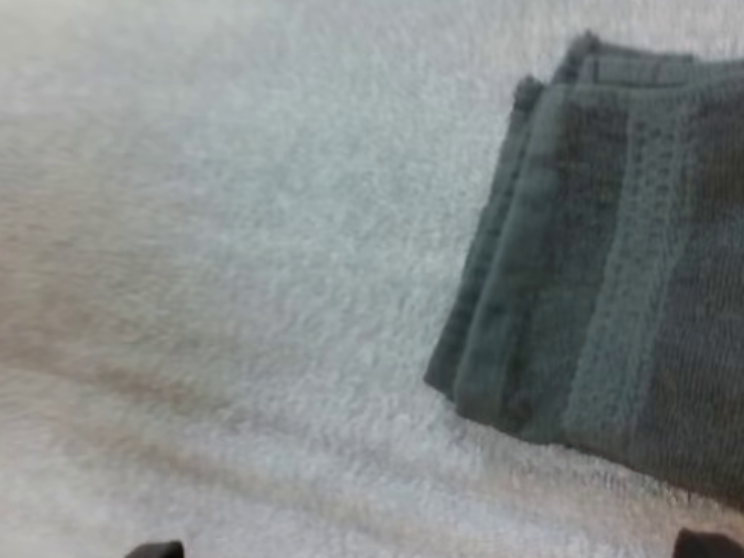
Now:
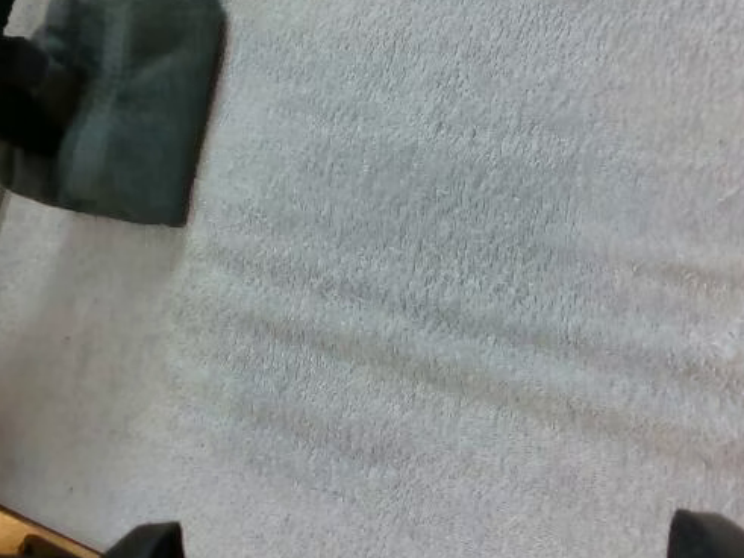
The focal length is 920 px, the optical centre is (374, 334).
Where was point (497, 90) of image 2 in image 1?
[417, 200]
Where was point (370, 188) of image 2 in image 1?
[281, 306]
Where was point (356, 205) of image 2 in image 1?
[267, 324]
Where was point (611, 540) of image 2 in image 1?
out of view
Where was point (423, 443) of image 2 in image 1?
out of view
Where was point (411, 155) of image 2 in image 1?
[325, 269]
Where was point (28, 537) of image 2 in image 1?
out of view
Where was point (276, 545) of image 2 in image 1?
out of view
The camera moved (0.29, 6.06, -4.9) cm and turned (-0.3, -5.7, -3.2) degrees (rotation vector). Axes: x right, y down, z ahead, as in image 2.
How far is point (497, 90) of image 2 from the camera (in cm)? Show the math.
Match in image 1: (417, 200)
Lens distortion: small
Without the rotation = (417, 200) rotated by (0.3, 5.7, 3.2) degrees = (517, 199)
Disparity in y = 199 - 90 = 109 px
Pixels from centre = 199 - 334 = -135 px
Depth = (focal length * move down - pixels from centre * move ahead) / disparity = (920 * 6.06 - (-135) * (-4.9)) / 109 = (5575.2 - 661.5) / 109 = 4913.7 / 109 = 45.1 cm
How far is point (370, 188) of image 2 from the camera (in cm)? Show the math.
Match in image 1: (281, 306)
Lens distortion: small
Without the rotation = (281, 306) rotated by (0.3, 5.7, 3.2) degrees = (375, 299)
Disparity in y = 299 - 188 = 111 px
Pixels from centre = 299 - 334 = -35 px
Depth = (focal length * move down - pixels from centre * move ahead) / disparity = (920 * 6.06 - (-35) * (-4.9)) / 111 = (5575.2 - 171.5) / 111 = 5403.7 / 111 = 48.7 cm
